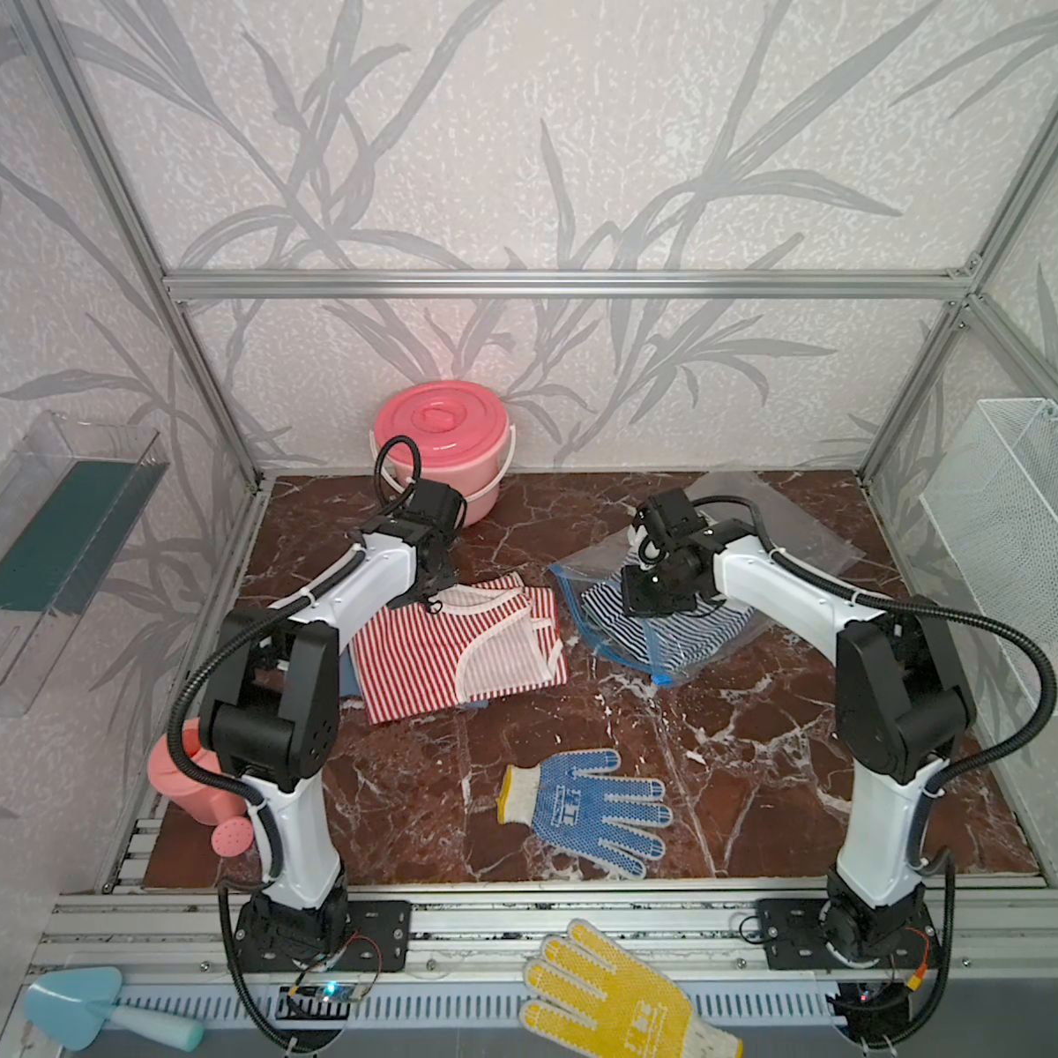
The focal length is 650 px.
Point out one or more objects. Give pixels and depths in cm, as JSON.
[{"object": "blue dotted work glove", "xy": [571, 801], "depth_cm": 84.6}, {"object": "yellow dotted work glove", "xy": [634, 1003], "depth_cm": 70.6}]
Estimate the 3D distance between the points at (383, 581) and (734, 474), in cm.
79.8
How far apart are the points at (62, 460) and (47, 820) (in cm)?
42.8
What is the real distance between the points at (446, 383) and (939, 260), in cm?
78.2
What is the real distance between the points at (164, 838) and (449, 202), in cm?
91.9
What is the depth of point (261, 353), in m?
1.072
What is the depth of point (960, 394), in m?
1.028
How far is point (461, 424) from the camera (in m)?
1.037
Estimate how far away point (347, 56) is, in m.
0.764
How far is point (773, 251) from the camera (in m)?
0.950
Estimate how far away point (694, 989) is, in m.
0.718
